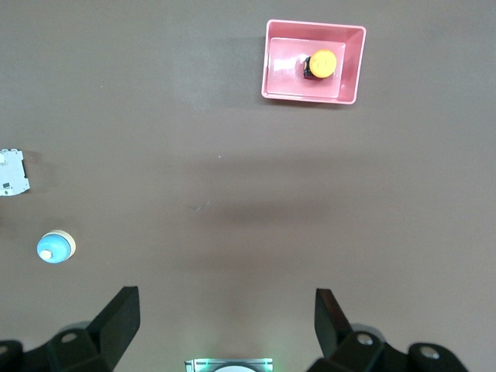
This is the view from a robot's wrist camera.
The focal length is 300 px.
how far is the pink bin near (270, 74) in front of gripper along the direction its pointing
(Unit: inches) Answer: 14.7 inches
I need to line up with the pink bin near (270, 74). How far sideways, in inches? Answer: 2.0 inches to the right
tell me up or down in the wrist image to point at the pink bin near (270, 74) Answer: Up
